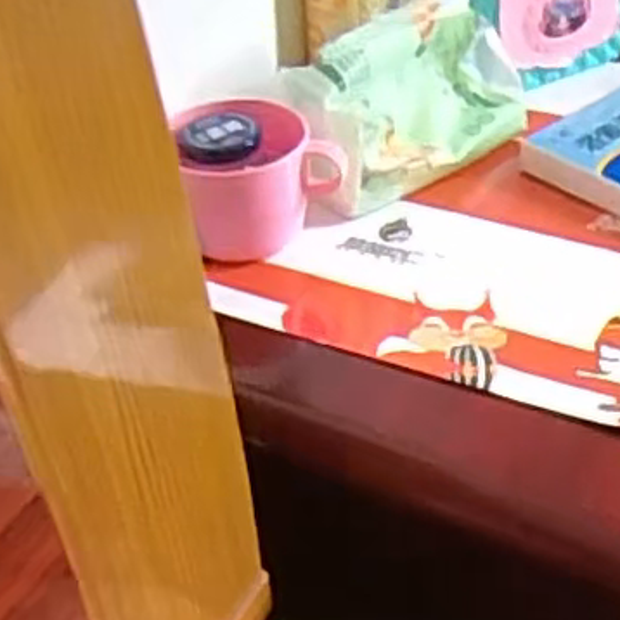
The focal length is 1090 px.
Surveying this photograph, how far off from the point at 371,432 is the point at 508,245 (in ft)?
0.51

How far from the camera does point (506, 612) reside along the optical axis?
1.970 ft

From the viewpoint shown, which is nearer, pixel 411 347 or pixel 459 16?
pixel 411 347

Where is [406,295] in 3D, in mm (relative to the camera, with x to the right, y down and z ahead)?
(50, -8, 562)

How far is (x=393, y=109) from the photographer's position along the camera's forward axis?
2.059ft

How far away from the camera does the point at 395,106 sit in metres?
0.63

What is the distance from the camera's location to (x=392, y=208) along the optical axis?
0.61 meters

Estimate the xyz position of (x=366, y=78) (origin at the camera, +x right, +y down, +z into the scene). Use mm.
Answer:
(31, -129, 604)

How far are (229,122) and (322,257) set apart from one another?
0.289ft

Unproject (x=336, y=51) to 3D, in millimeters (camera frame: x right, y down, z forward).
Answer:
(15, -142, 597)

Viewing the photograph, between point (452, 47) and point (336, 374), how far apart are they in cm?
24.6

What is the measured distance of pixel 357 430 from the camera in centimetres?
49.9

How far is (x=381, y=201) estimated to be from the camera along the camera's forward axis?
0.62 metres

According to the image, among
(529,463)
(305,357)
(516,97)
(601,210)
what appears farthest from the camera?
(516,97)

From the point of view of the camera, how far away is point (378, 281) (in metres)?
0.57

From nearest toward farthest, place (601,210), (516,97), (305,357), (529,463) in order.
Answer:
(529,463), (305,357), (601,210), (516,97)

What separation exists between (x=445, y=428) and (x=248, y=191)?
0.16m

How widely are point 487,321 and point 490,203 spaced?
11.5 cm

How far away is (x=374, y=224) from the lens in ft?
2.00

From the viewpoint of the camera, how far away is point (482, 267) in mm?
576

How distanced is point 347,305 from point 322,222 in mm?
69

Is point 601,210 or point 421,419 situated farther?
point 601,210

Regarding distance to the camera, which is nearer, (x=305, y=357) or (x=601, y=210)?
(x=305, y=357)
